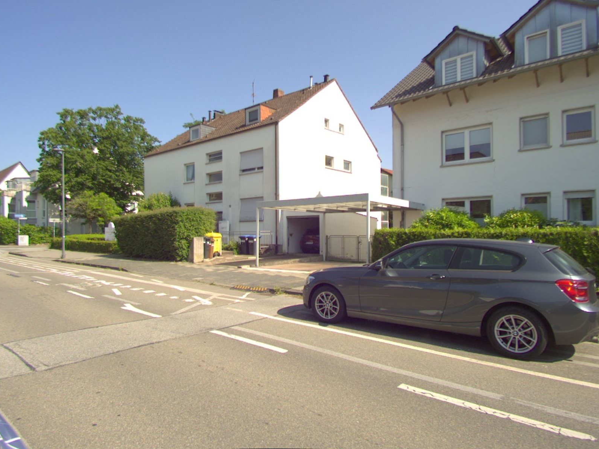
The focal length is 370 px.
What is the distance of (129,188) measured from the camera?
44.7m

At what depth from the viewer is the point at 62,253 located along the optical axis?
19.9 meters

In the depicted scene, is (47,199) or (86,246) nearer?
(86,246)

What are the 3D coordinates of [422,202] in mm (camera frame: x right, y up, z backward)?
(5237, 891, -16329)

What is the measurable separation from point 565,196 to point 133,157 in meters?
40.4

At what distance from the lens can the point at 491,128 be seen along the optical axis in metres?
14.8

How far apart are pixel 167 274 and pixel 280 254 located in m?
7.57

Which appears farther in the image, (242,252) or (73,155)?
(73,155)

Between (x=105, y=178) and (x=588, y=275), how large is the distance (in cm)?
4213

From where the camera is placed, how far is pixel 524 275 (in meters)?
4.56

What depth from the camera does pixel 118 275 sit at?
10.6 m

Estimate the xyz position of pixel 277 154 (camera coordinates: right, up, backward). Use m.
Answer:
(-1.31, 3.95, -21.59)

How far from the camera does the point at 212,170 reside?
26.3m

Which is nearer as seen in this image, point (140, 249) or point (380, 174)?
point (140, 249)

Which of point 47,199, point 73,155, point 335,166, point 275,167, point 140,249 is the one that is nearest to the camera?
point 140,249

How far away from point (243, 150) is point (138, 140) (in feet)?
74.4

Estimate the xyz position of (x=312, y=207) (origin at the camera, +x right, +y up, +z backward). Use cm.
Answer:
(65, 93, -2042)

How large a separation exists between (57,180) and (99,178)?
9014 millimetres

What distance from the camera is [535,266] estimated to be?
4.63 meters

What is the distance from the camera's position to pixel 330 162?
2578cm

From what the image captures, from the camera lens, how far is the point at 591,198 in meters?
15.1

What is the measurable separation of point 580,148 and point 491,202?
10.3 ft

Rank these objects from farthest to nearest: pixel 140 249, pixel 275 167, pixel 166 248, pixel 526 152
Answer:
pixel 275 167
pixel 140 249
pixel 166 248
pixel 526 152
